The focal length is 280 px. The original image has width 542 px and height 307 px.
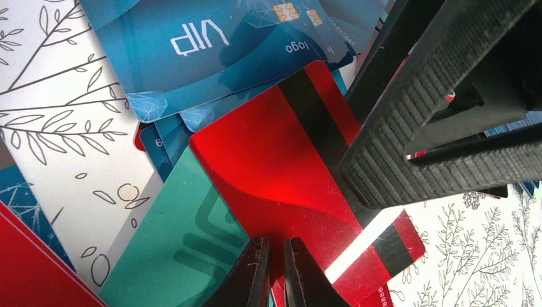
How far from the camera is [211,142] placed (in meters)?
0.10

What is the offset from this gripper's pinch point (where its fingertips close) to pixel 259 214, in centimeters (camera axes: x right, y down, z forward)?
(-0.6, -1.3, 0.2)

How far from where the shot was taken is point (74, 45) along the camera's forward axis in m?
0.09

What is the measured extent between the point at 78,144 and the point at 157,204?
3.0cm

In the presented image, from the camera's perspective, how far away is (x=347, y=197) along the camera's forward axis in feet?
0.33

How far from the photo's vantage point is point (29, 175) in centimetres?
7.8

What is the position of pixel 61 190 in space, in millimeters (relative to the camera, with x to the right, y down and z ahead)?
(-62, 11, 80)

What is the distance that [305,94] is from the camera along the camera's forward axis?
98 millimetres

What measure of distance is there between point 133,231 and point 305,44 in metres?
0.10

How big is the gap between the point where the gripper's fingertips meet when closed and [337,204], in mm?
27

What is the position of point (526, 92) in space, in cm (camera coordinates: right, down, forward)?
(9.4, -2.2, 10.1)

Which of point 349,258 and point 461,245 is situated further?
point 461,245

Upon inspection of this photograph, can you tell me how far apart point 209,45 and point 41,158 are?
0.07 m

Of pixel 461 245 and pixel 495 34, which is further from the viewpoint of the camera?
pixel 461 245

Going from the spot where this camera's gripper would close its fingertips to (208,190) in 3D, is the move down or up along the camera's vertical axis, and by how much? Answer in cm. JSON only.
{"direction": "up", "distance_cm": 2.2}

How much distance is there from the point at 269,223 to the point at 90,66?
0.08 metres

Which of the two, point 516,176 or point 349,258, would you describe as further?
point 349,258

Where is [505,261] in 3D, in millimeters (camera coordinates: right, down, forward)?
(149, 69, 174)

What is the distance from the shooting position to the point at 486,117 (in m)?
0.10

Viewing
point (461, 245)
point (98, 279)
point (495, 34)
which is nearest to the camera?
point (495, 34)

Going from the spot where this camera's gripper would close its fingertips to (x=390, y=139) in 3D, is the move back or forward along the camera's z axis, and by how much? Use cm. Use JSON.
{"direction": "back", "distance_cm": 3.0}

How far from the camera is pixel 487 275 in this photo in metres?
0.16

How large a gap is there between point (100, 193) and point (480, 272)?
200 mm

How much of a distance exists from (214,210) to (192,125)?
0.03 meters

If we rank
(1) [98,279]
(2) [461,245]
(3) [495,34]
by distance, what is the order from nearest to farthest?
(3) [495,34] → (1) [98,279] → (2) [461,245]

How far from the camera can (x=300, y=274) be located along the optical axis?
0.220 ft

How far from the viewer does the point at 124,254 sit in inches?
3.25
